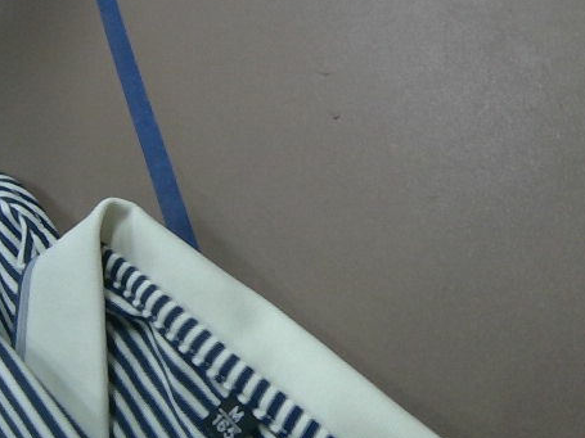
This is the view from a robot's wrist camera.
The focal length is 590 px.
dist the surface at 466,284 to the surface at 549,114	6.9 cm
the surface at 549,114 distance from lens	20.9 cm
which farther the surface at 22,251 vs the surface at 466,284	The surface at 22,251
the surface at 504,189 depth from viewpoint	20.5 cm
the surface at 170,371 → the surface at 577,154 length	15.5 cm
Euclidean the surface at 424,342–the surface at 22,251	15.4 cm
